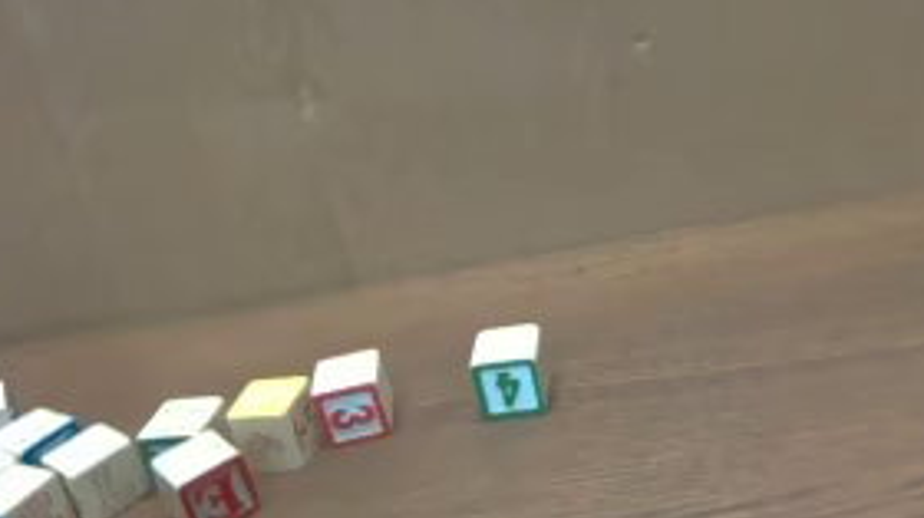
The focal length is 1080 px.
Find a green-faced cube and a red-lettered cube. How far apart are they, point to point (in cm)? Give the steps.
Green-faced cube: pixel (509, 387), depth ≈ 47.6 cm
Red-lettered cube: pixel (348, 384), depth ≈ 47.9 cm
Offset across the image ≈ 7.2 cm
Depth offset = 47.9 - 47.6 = 0.3 cm
Total distance = √(offset across the image² + depth offset²) = √(7.2² + 0.3²) = 7.2 cm
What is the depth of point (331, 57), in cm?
59.4
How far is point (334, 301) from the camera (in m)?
0.638
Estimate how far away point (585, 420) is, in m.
0.469
